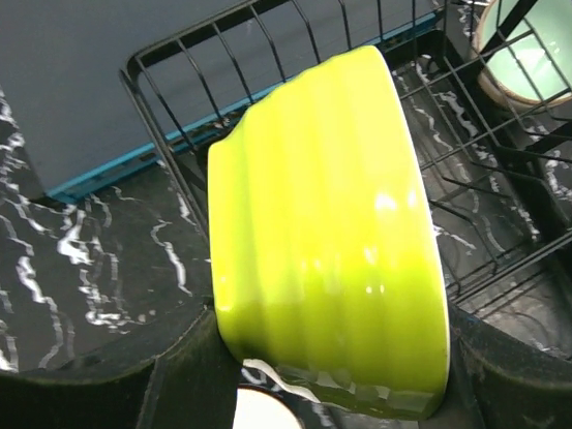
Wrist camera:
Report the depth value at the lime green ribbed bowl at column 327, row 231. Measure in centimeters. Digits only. 9.3
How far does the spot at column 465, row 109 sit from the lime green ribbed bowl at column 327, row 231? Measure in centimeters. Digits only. 44.6
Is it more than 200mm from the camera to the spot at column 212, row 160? no
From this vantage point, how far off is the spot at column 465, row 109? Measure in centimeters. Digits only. 47.8
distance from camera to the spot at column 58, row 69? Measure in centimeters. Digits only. 48.1
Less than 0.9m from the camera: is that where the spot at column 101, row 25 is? yes
